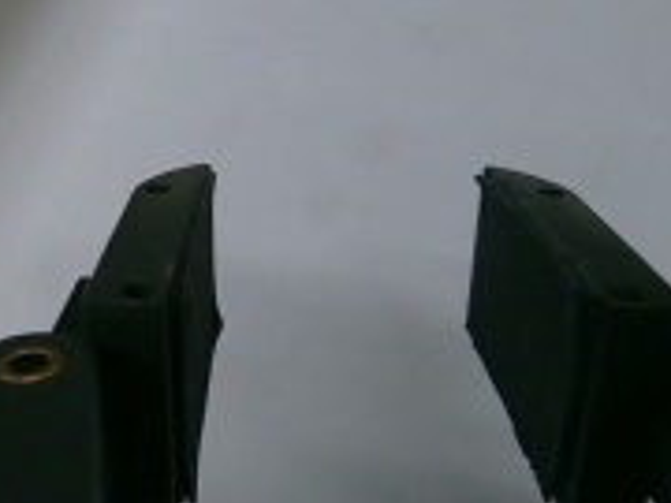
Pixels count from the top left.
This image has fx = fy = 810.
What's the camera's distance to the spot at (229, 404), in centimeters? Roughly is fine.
14 centimeters
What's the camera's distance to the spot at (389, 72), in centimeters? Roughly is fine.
19 centimeters
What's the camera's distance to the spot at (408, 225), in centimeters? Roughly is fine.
16 centimeters
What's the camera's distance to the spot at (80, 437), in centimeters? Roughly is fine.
6 centimeters
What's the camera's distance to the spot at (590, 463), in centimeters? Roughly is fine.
8 centimeters
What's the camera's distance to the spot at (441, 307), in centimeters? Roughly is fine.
15 centimeters
